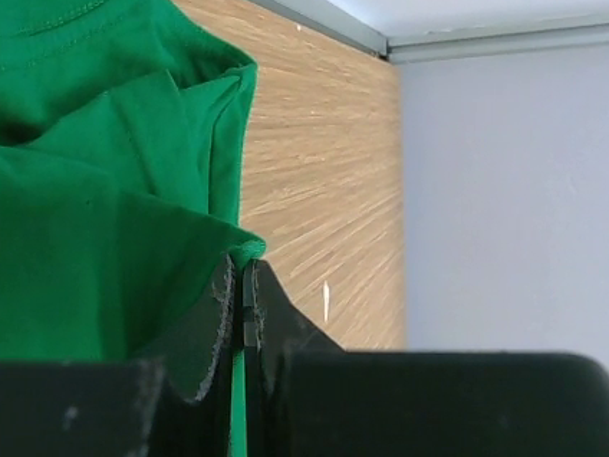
### Which has the larger distance to the camera, the spot at <71, 158> or the spot at <341, 197>?
the spot at <341, 197>

### camera to the spot at <144, 117> distance pls
17.7 cm

### Which is the closer of the two, the spot at <453, 85> or the spot at <32, 84>?
the spot at <32, 84>

